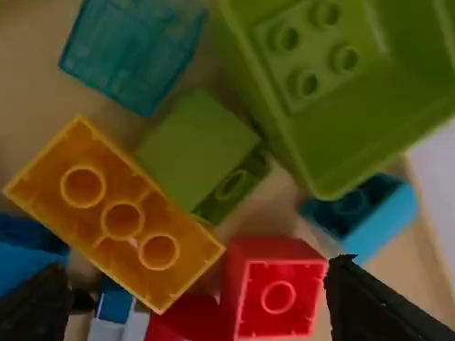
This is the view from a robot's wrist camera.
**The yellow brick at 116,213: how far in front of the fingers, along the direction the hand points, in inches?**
Approx. 1.1in

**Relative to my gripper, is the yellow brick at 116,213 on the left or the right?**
Left

